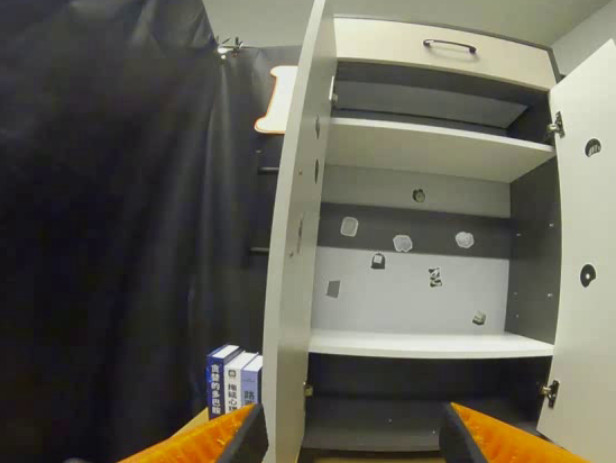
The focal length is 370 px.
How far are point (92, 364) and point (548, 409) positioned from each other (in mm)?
911

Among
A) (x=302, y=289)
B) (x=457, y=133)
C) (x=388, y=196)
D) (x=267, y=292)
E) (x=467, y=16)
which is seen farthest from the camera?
(x=467, y=16)

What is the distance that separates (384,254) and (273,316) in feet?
1.792

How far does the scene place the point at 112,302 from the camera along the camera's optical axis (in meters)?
0.703

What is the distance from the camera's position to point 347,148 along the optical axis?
2.471 feet

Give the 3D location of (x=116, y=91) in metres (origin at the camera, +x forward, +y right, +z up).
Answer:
(0.623, -0.410, 0.332)

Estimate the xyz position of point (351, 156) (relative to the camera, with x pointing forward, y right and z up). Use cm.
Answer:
(79.9, 9.7, 19.4)

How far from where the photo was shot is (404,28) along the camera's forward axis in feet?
2.066

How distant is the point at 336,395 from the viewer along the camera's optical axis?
31.24 inches

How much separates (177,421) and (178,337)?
0.289 metres

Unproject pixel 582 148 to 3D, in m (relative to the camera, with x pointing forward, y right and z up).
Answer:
(0.457, 0.451, 0.168)

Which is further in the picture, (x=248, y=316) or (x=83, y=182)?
(x=248, y=316)

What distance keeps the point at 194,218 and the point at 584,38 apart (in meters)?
2.319

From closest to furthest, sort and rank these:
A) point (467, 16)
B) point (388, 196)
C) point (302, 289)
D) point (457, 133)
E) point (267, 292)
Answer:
point (267, 292), point (302, 289), point (457, 133), point (388, 196), point (467, 16)

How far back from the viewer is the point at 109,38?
1.794 feet

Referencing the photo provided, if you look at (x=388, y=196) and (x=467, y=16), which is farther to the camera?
(x=467, y=16)

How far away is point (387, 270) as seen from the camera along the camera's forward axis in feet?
2.742

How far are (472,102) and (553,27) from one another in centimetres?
174.3

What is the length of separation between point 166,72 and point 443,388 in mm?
1154

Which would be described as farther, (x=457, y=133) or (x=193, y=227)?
(x=193, y=227)

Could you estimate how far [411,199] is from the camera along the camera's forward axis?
851 mm

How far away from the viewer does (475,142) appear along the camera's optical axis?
61.6cm

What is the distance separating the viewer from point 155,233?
885mm
